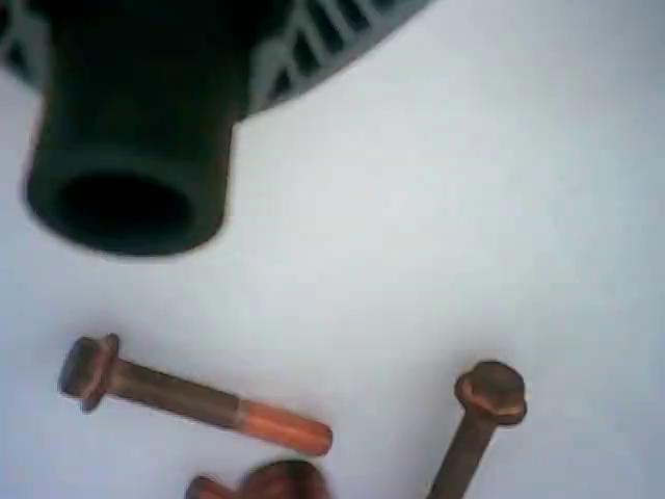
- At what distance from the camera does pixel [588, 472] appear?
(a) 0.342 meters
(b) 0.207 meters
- (b) 0.207 meters
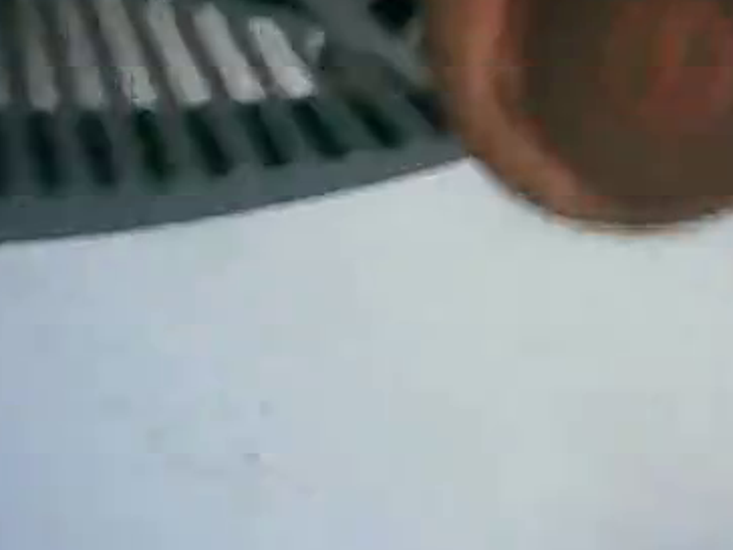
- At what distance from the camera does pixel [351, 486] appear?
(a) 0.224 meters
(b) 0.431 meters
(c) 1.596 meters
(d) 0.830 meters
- (a) 0.224 meters
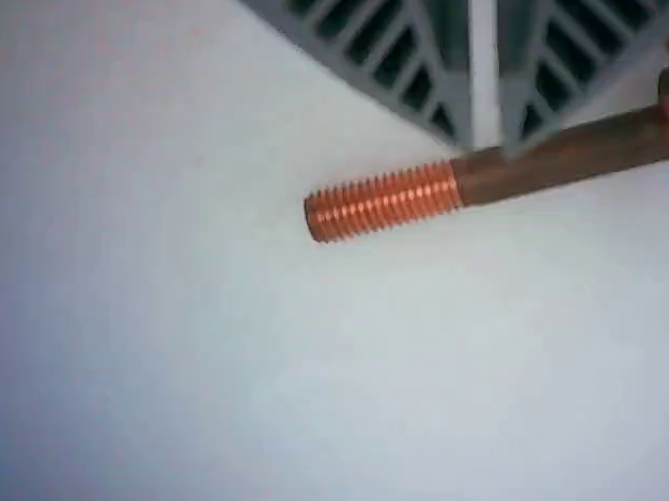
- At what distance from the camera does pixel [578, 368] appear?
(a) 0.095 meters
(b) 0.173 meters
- (b) 0.173 meters
